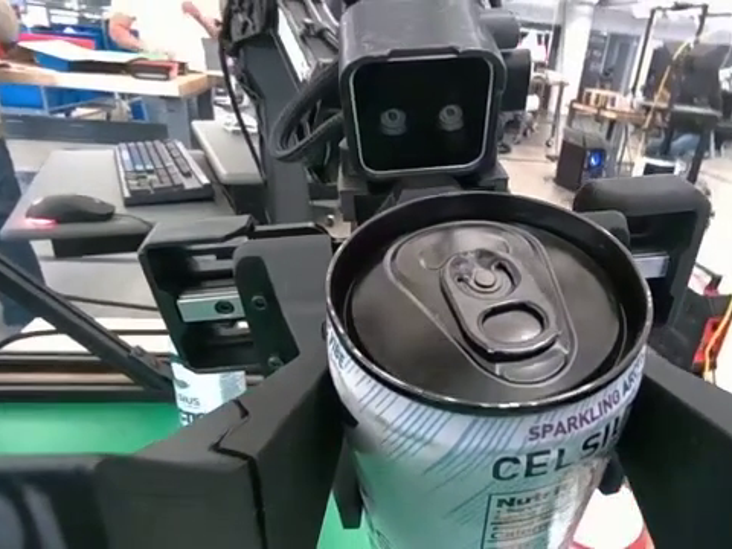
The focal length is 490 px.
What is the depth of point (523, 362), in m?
0.078
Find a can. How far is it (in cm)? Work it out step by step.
Pixel: (490, 298)
Edges: (331, 370), (641, 370)
Size in pixels = 641 - 331 = 310 px
Actual size ≈ 5.0 cm
Depth = focal length × actual size / size in pixels = 490 × 5.0 / 310 = 7.9 cm
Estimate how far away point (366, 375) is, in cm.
7.5
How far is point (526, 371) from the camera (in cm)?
7.7
